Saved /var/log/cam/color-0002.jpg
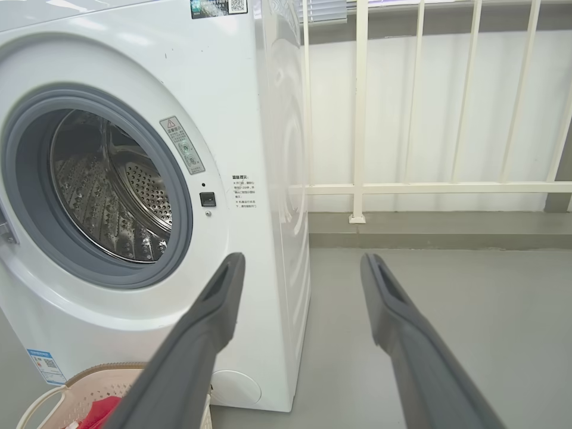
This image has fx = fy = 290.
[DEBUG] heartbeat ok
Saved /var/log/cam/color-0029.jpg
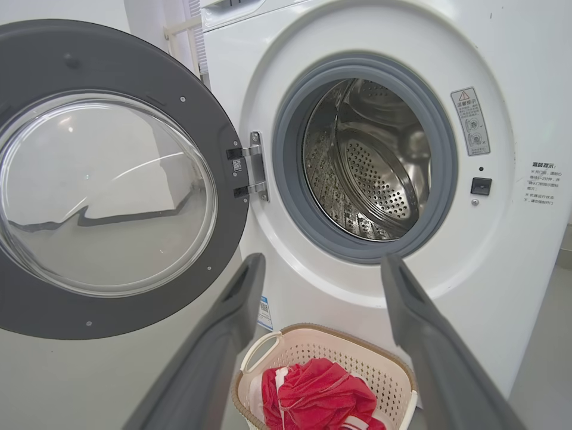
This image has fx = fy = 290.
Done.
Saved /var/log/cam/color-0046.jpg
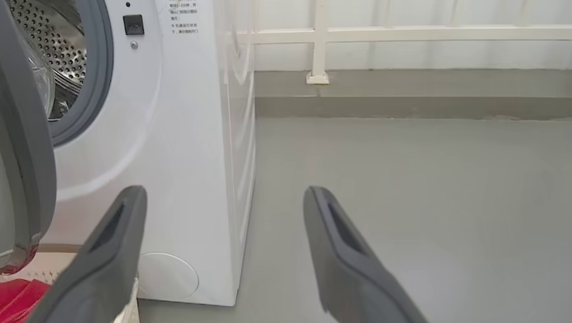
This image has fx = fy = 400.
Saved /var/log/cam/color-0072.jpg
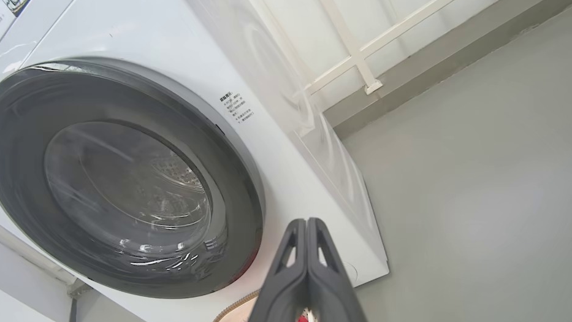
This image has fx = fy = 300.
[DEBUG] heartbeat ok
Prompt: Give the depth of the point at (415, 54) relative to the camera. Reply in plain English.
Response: Close to 142 cm.

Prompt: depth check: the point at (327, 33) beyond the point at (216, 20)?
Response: Yes.

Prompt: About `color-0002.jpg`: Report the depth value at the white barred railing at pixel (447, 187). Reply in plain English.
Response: The camera is 130 cm from the white barred railing at pixel (447, 187).

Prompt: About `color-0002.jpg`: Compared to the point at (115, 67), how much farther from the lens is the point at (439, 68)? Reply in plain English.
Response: The point at (439, 68) sits 81 cm further back.

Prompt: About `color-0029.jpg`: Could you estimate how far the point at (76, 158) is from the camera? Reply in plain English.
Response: About 44 cm.

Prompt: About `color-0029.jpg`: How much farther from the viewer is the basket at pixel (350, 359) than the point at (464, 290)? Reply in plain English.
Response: Depth difference is 19 cm.

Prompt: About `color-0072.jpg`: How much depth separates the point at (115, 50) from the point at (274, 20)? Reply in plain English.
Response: Roughly 91 cm farther from the camera.

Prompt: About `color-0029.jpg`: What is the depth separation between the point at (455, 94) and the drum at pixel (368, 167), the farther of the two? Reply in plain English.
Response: About 52 cm further away.

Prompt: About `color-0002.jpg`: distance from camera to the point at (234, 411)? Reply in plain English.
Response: 60 cm, roughly.

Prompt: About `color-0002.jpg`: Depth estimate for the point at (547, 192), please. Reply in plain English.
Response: Close to 126 cm.

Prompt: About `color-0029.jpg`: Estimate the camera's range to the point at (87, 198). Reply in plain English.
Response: The camera is 45 cm from the point at (87, 198).

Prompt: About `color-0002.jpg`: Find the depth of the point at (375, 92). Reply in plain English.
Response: Maybe 129 cm.

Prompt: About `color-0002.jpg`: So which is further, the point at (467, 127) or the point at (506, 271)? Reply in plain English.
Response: The point at (467, 127) is further away.

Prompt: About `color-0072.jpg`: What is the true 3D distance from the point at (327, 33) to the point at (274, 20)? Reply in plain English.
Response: It comes to 23 cm.

